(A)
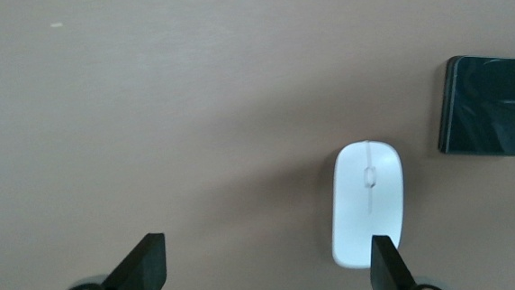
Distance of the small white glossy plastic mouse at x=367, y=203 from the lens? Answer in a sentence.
In this image, the depth of the small white glossy plastic mouse at x=367, y=203 is roughly 29 centimetres.
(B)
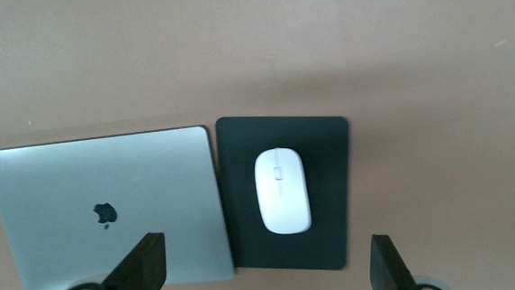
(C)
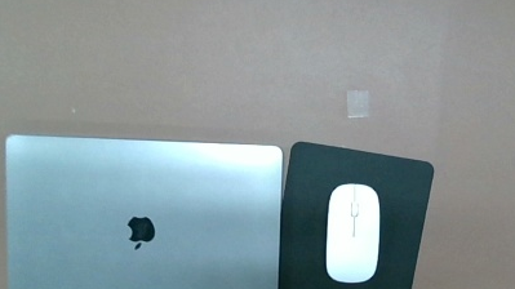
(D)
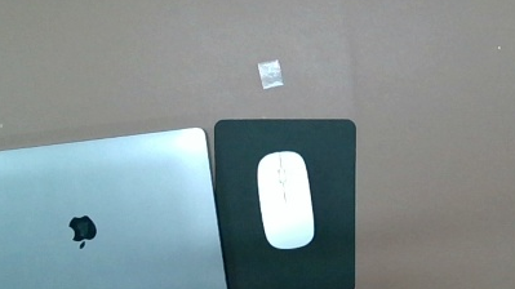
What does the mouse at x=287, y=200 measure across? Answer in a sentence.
The mouse at x=287, y=200 is approximately 6 centimetres in width.
